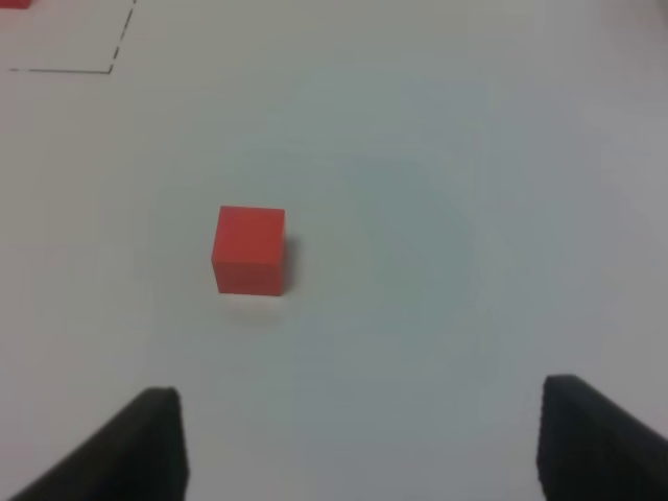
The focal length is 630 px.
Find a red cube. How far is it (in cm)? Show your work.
Location: (246, 258)
Edges: (246, 293), (250, 207)
Apparent size = √((250 - 246)² + (293 - 207)²) = 86 px
Real size ≈ 5.4 cm
Depth = focal length · real size / apparent size = 630 · 5.4 / 86 = 39.6 cm
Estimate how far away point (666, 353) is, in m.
0.378
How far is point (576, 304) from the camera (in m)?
0.398
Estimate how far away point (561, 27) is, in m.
0.563
